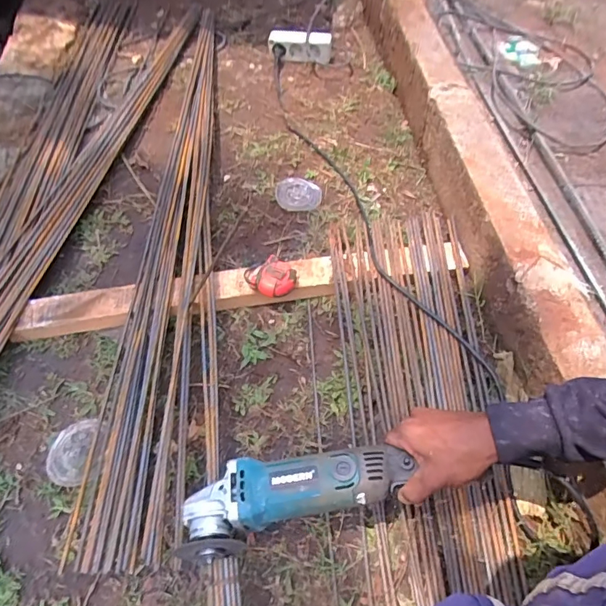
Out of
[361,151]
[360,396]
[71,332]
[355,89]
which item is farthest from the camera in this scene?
[355,89]

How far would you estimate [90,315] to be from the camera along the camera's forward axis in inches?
28.08

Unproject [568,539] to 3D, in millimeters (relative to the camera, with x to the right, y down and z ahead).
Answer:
(307, 273, 528)

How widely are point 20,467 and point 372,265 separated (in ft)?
1.931

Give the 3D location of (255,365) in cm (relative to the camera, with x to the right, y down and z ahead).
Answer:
(-7.2, 9.5, 69.1)

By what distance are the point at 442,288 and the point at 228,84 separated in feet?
2.480

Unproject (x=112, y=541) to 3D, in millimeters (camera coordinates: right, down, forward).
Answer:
(-222, 278, 533)

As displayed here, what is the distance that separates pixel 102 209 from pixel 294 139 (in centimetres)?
41.8

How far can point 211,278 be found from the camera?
0.738m

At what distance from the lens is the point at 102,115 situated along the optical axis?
104.7cm

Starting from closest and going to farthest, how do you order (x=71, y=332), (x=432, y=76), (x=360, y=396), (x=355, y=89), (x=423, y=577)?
(x=423, y=577) < (x=360, y=396) < (x=71, y=332) < (x=432, y=76) < (x=355, y=89)

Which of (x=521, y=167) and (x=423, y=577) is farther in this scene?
(x=521, y=167)

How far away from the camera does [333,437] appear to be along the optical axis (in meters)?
0.629

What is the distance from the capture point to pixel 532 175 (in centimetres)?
87.1

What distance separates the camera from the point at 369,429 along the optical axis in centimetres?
61.9

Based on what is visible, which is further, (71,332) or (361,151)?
(361,151)

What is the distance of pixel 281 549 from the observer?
54.8 centimetres

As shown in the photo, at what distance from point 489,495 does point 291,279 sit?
39.7cm

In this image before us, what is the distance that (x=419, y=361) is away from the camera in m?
0.672

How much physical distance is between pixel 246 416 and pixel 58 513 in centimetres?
26.6

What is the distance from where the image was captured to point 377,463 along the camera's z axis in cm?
47.0

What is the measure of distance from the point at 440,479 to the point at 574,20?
1301mm

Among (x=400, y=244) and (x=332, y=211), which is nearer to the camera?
(x=400, y=244)
